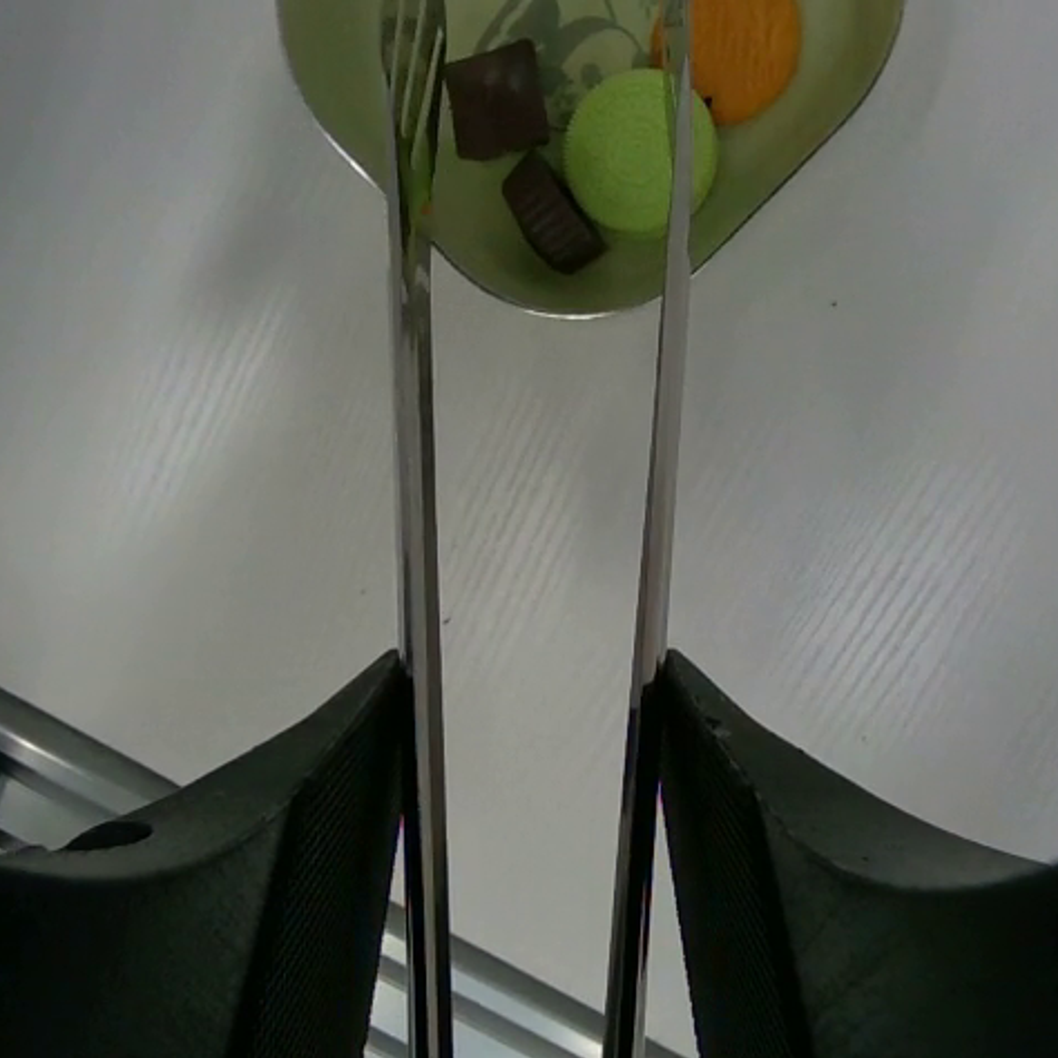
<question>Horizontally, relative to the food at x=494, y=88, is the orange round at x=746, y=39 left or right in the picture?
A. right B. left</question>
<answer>A</answer>
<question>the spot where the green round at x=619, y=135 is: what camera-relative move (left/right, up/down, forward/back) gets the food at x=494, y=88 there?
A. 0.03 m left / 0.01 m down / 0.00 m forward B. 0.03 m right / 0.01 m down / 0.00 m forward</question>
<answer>B</answer>
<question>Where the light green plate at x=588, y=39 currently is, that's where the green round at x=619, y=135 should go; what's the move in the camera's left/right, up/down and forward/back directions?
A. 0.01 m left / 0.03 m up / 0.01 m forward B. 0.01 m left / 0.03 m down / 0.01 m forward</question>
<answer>A</answer>
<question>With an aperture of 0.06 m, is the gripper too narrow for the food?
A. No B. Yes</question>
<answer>A</answer>
